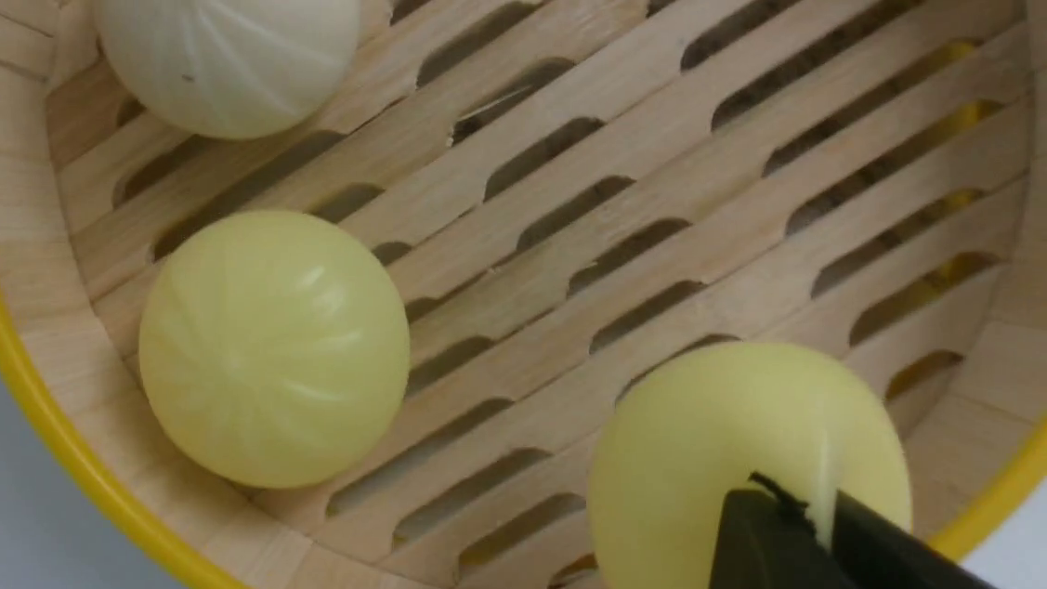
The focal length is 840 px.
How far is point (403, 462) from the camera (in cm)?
19.5
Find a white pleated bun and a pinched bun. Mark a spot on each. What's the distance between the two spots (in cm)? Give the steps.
White pleated bun: pixel (229, 57), depth ≈ 15.3 cm
Pinched bun: pixel (722, 428), depth ≈ 11.9 cm
Difference in the image plane ≈ 10.2 cm
Depth difference = 15.3 - 11.9 = 3.4 cm
Straight-line distance = √(difference in the image plane² + depth difference²) = √(10.2² + 3.4²) = 10.8 cm
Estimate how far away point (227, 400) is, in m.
0.157
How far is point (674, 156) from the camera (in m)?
0.184
